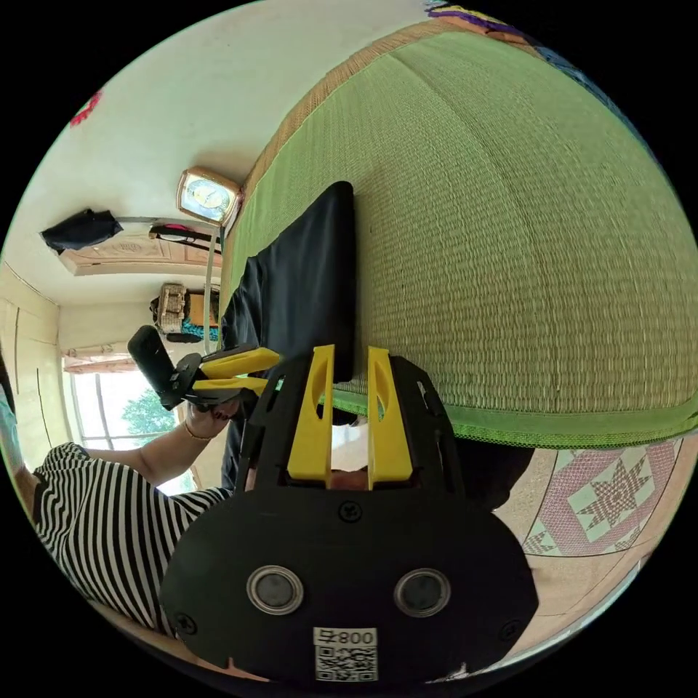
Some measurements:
depth offset the surface at (192, 287) relative to the surface at (262, 222) (centimetres):
159.7
the surface at (275, 199) ↔ the surface at (262, 222) distance (centimetres):
10.8
Euclidean distance the surface at (198, 237) to the surface at (241, 311) (centimetres):
116.5
